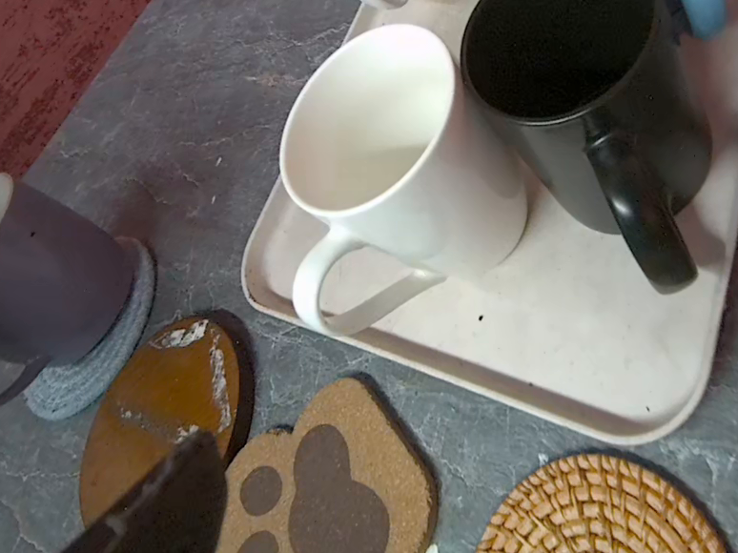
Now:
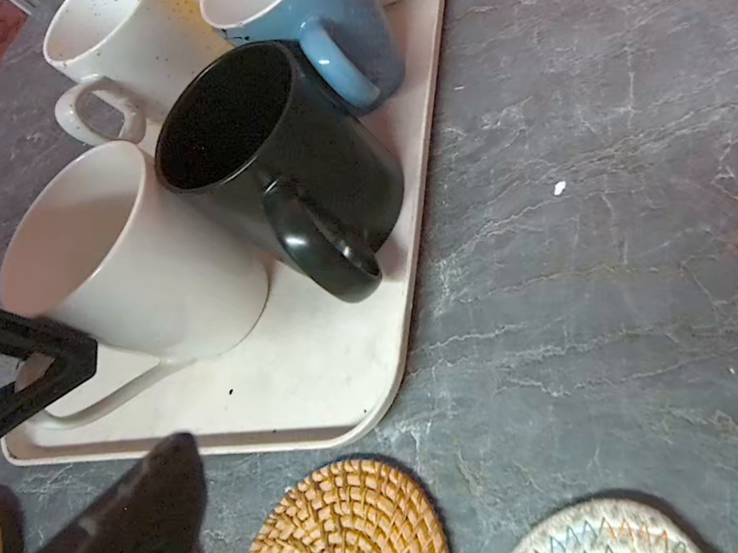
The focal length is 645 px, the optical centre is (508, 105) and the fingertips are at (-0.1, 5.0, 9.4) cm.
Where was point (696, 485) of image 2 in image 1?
out of view
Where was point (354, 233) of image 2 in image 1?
[669, 200]
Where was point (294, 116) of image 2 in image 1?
[647, 54]
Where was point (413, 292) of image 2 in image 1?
[729, 290]
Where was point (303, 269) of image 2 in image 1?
[619, 236]
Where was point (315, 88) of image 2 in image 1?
[666, 14]
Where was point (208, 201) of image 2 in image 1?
[512, 125]
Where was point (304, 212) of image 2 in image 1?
[640, 177]
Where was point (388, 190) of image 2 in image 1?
[698, 146]
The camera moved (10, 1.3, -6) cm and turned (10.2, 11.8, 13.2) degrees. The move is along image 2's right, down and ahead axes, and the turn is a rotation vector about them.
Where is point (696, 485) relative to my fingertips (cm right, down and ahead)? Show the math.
In image 1: out of view, so can't triangulate
Depth by eye ~ 23.4 cm
Right of the camera ~ 6.9 cm
Down from the camera ~ 13.0 cm
Offset = (right, down, depth) - fingertips = (6.9, 13.0, 23.4) - (-0.1, 5.0, 9.4) = (7.0, 8.0, 14.0) cm
Between the fingers? no
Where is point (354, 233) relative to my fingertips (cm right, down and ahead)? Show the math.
In image 1: (669, 200)
Lens distortion: small
Without the rotation = (669, 200) rotated by (-10.2, -11.8, -13.2) degrees = (568, 291)
Disparity in x = 568 - 354 = 214 px
Pixels from centre = 568 - 508 = 60 px
Depth = (focal length * move right - pixels from centre * move ahead) / disparity = (645 * 10 - 60 * (-6)) / 214 = (6450 - (-360)) / 214 = 6810 / 214 = 31.8 cm
Right of the camera ~ -7.6 cm
Down from the camera ~ 5.9 cm
Offset = (right, down, depth) - fingertips = (-7.6, 5.9, 31.8) - (-0.1, 5.0, 9.4) = (-7.5, 0.9, 22.4) cm
Between the fingers? no
